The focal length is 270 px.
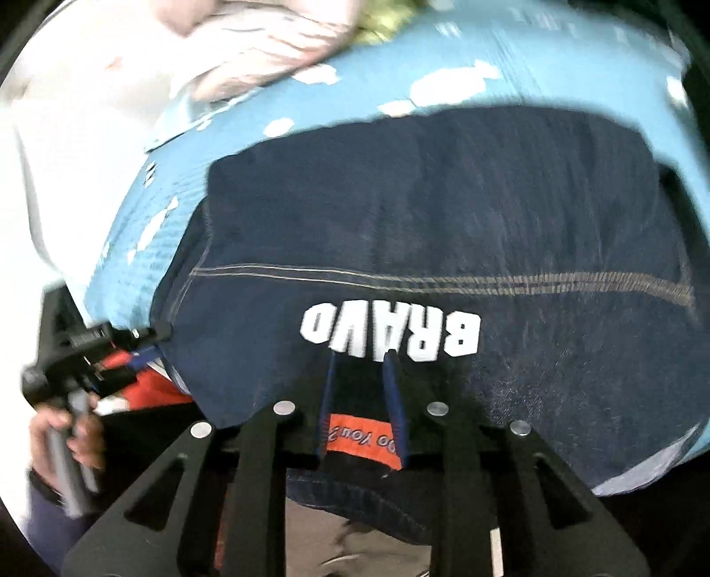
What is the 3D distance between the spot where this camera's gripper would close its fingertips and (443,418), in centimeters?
6.4

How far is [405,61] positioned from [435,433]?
18.60 inches

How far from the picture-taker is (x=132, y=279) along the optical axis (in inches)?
14.66

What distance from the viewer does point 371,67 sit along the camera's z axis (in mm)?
336

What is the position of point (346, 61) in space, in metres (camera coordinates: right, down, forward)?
(-0.016, -0.424, 0.379)

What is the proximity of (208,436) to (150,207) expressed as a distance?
61.2 cm

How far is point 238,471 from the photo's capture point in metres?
0.050

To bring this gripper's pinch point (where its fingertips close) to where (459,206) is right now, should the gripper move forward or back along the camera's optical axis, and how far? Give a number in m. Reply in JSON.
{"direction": "forward", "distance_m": 0.033}

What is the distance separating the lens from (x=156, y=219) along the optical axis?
413 mm

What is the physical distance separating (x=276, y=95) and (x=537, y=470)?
1.943 feet

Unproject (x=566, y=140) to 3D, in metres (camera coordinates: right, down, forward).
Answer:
(0.180, -0.128, 0.154)

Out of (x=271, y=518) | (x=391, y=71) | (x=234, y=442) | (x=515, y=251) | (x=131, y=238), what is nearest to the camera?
(x=271, y=518)

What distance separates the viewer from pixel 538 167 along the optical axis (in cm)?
15.3

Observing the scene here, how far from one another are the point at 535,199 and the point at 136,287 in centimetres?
53.0

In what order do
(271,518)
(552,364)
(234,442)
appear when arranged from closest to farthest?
1. (271,518)
2. (234,442)
3. (552,364)

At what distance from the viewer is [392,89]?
0.285 m

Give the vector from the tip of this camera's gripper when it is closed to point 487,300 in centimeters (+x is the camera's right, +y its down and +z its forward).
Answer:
(7.0, -3.1, 0.7)

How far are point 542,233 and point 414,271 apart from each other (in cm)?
8.6

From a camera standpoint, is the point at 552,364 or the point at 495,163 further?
the point at 495,163

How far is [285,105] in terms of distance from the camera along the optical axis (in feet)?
1.227

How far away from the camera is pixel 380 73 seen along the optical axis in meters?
0.316

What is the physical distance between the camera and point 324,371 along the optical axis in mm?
98

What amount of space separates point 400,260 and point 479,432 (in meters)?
0.113

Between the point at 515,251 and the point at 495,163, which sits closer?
the point at 515,251

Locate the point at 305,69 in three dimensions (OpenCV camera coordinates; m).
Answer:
(-0.100, -0.444, 0.412)

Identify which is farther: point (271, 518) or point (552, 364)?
point (552, 364)

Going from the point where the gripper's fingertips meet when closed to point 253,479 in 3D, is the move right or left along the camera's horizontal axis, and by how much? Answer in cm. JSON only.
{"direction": "left", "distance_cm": 2.4}
